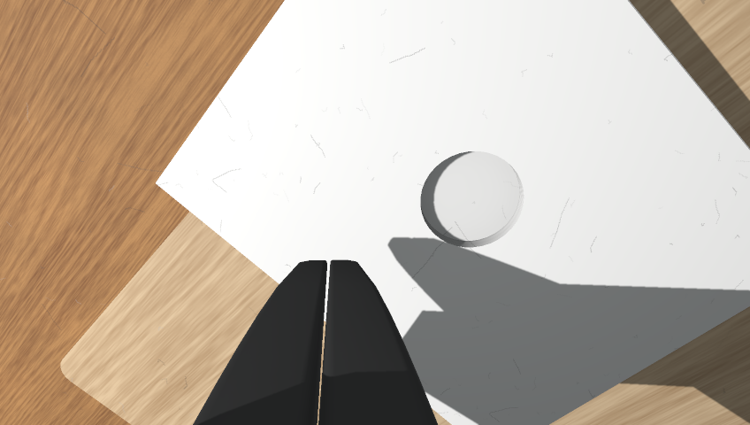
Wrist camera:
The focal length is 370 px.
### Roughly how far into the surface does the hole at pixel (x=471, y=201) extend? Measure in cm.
0.6

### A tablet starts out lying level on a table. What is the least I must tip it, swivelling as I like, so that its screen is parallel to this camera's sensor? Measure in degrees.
21

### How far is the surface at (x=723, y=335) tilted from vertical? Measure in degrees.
90

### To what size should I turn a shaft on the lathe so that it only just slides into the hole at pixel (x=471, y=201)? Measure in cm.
3.4

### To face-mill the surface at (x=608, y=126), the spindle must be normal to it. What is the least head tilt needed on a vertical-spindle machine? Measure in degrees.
0

